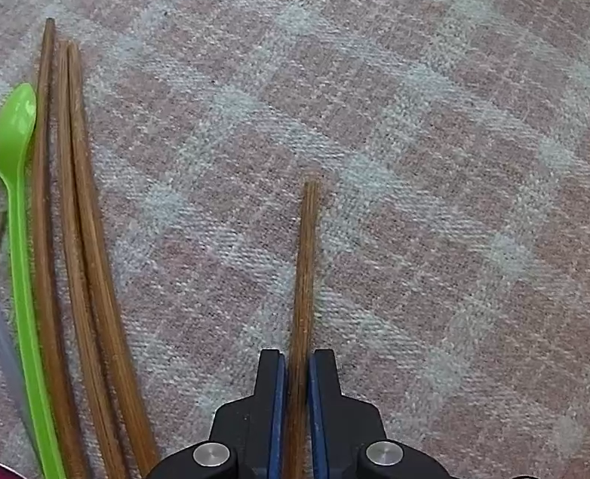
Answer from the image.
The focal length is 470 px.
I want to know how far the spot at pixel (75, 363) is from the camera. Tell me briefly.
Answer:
About 132 mm.
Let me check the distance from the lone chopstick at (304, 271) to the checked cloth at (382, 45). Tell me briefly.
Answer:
About 80 mm.
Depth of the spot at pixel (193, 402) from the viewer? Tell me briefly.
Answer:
The depth is 127 mm.
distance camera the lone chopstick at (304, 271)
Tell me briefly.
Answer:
Somewhere near 131 mm.
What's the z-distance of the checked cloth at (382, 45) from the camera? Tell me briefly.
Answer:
Somewhere near 144 mm.
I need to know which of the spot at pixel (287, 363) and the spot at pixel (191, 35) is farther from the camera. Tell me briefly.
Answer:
the spot at pixel (191, 35)
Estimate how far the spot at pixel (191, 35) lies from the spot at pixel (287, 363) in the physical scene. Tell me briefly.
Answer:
Approximately 115 mm.
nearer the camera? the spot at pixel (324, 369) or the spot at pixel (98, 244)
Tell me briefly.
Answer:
The spot at pixel (324, 369) is closest.
